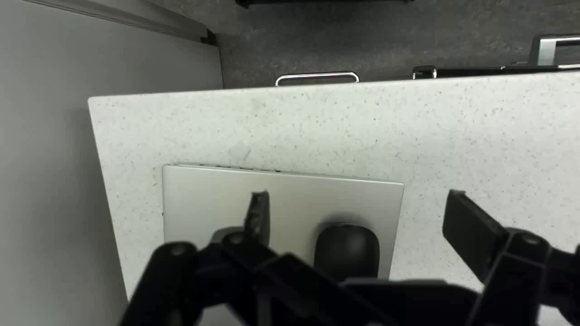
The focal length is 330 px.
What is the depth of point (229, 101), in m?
0.328
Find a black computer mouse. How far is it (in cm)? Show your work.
Location: (347, 251)
Edges: (314, 252), (379, 252)
Span in the image = 379 − 314 = 65 px
True span ≈ 6.2 cm
Depth = focal length × true span ÷ span in the image = 330 × 6.2 ÷ 65 = 31.5 cm
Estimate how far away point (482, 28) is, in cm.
108.4
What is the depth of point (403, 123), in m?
0.319
